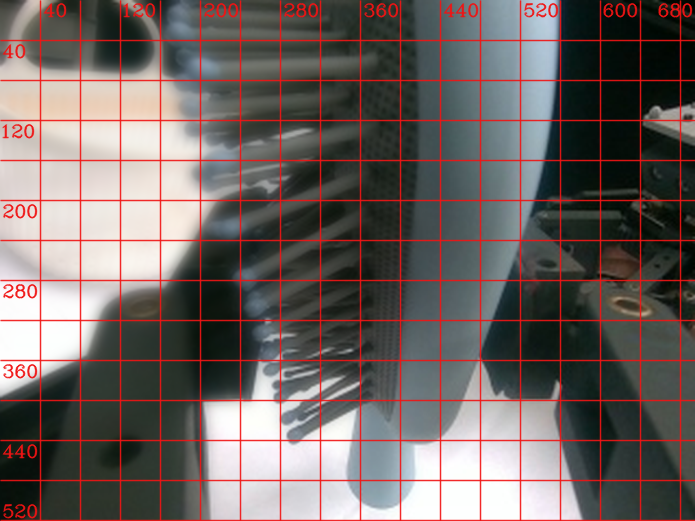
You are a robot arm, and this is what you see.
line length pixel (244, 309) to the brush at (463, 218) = 4.1 cm
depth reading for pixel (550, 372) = 9.0 cm
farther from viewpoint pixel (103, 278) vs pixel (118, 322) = pixel (103, 278)
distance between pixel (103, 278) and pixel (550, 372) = 25.4 cm
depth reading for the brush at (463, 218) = 6.4 cm
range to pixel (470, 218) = 6.4 cm
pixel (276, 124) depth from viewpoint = 7.8 cm
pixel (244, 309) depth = 8.3 cm
